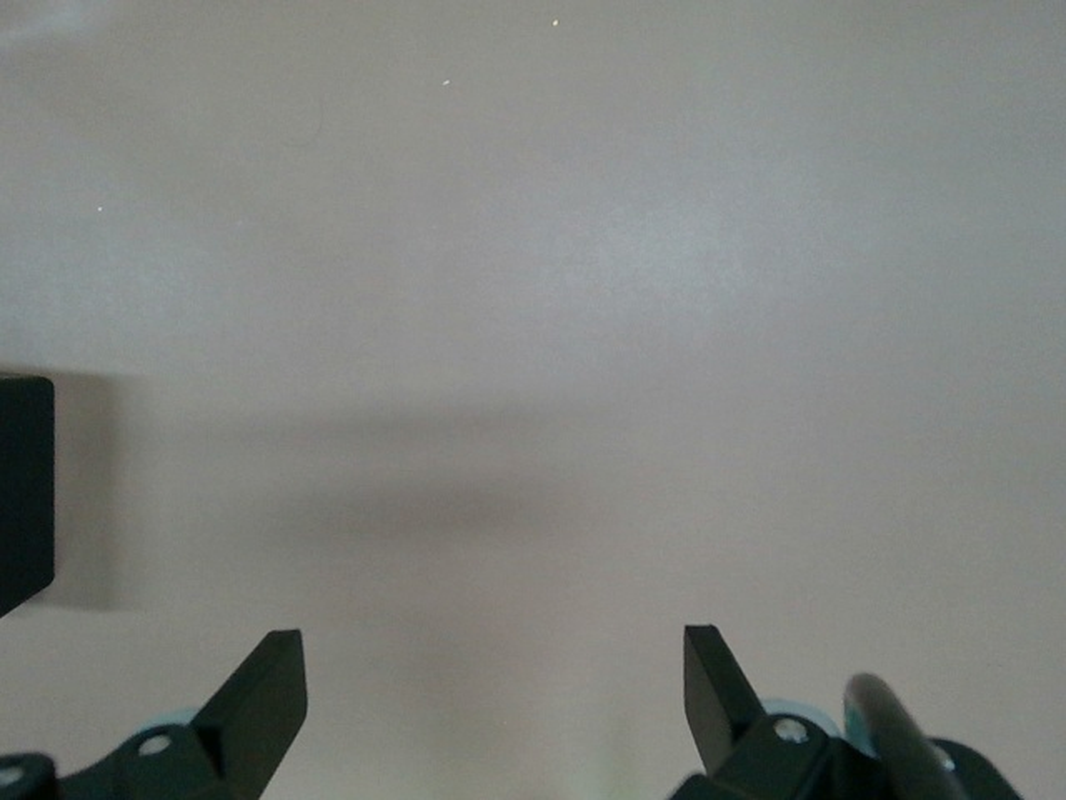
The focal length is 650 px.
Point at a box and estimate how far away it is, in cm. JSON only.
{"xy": [20, 484], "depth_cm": 60.2}
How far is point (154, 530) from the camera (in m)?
0.664
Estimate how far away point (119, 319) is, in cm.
63.7
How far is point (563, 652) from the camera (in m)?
0.662
